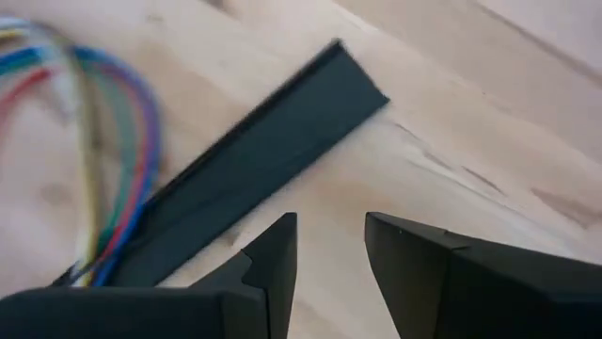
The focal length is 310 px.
Planning a pinch grasp on the matt black plastic channel strip: how wide is it?
Answer:
About 2.0 inches.
From this vantage point, how far off is the matt black plastic channel strip?
Answer:
Approximately 8.1 inches.
The matt black plastic channel strip length?
Answer:
I'd say 9.4 inches.
